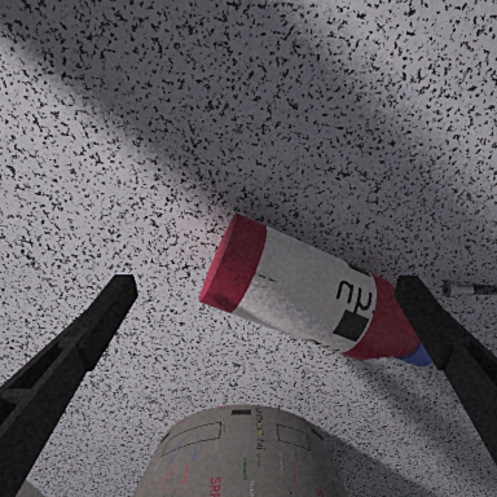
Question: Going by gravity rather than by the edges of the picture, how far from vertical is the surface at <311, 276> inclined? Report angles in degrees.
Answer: 40

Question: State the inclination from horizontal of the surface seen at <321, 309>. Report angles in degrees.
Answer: 19

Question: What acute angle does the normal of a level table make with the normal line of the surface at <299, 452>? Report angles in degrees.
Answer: 78

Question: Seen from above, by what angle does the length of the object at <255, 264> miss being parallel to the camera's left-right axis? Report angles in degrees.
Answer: 25

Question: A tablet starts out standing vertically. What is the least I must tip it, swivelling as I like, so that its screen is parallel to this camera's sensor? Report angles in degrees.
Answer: 62

